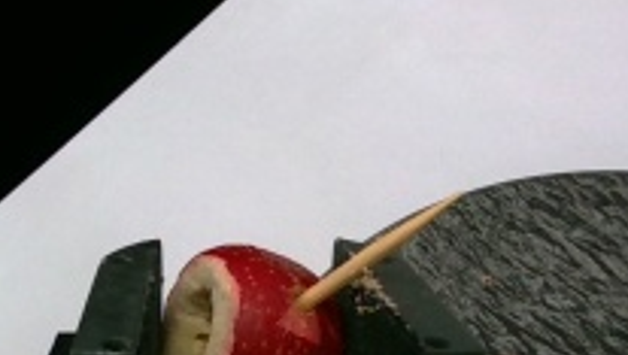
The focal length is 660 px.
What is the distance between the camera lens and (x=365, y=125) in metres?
0.37

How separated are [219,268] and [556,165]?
9.34 inches

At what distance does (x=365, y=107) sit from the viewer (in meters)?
0.38

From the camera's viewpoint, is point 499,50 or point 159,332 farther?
point 499,50

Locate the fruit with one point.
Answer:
(259, 347)

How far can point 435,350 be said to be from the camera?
0.07 metres

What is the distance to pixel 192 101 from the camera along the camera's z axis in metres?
0.47

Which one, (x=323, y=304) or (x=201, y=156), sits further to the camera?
(x=201, y=156)

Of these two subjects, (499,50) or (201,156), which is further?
(201,156)

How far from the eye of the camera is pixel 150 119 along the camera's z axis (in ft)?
1.54

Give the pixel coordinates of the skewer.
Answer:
(380, 250)

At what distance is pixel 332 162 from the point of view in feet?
1.18

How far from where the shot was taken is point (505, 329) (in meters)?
0.24

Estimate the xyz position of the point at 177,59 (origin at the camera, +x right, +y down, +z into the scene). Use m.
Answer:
(-0.110, -0.094, 0.525)

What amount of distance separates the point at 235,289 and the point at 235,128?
0.34 m

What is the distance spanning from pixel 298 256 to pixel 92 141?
0.792 feet

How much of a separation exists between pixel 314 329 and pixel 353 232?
0.22 meters

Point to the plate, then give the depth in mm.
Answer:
[620, 335], 221 mm

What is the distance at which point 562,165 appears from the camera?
0.980ft

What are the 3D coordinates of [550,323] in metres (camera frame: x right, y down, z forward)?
(0.078, 0.049, 0.233)
